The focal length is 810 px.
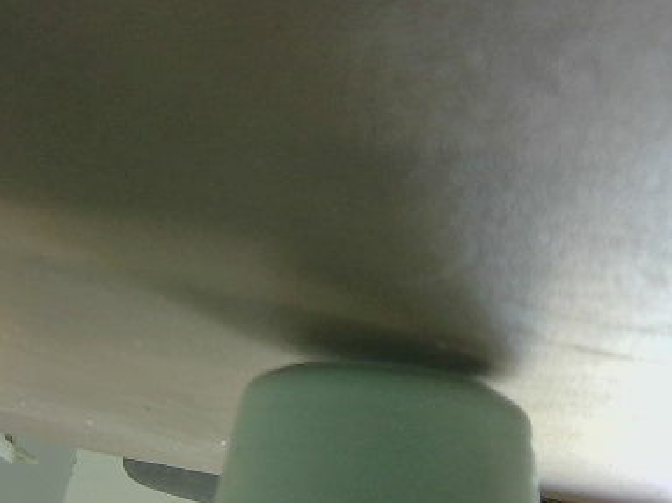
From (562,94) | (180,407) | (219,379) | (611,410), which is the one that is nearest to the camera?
(562,94)

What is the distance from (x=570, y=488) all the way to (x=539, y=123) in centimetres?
28.9

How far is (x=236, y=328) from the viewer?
0.520 feet

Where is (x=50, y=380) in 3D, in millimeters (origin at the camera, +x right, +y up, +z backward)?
(-109, -49, -305)

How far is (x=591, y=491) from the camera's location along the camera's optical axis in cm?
32.5

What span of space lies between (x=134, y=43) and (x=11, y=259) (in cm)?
8.6

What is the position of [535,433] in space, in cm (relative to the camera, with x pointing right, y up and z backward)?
(5.1, -4.7, -21.4)

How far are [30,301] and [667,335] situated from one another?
0.405ft

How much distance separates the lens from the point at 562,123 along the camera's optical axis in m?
0.07

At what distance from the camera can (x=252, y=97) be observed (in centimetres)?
7.0

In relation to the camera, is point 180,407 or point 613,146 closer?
point 613,146

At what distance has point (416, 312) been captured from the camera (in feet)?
0.41

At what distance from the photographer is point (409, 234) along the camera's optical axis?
0.10 metres

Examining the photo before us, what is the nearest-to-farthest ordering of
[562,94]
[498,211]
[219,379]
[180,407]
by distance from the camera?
1. [562,94]
2. [498,211]
3. [219,379]
4. [180,407]

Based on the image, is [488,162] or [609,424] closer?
[488,162]

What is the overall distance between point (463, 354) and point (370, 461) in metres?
0.03

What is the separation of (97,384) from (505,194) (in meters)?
0.24

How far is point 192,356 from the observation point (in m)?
0.20

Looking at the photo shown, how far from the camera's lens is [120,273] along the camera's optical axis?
0.13 metres

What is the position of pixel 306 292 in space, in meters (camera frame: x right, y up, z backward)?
(-0.004, -0.006, -0.125)

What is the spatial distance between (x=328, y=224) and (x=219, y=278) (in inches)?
1.42

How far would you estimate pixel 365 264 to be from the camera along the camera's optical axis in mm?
107
